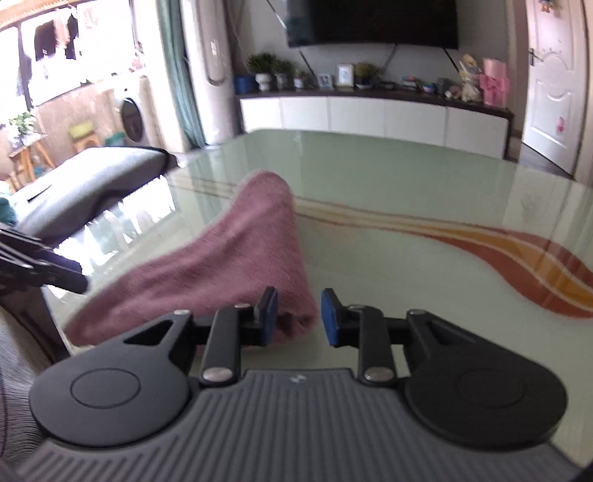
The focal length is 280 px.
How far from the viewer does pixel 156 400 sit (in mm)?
47

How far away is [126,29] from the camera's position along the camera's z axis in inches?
86.49

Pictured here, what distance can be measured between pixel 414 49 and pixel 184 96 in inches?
70.67

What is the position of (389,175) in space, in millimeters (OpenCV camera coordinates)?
(142, -85, 412)

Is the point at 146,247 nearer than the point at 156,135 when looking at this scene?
Yes

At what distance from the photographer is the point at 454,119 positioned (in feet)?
4.110

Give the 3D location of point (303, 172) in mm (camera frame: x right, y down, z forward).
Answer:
(7, -94, 449)

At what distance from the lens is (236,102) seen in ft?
6.799

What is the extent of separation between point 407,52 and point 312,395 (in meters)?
1.939

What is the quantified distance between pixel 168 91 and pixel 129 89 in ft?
1.830

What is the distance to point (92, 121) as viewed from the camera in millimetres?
2372

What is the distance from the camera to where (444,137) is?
1345 millimetres

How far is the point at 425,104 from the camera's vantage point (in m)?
1.299

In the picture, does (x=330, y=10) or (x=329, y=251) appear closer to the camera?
(x=329, y=251)

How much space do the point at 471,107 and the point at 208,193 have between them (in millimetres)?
1449

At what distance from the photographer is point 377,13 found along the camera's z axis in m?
1.256

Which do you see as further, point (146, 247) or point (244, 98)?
point (244, 98)
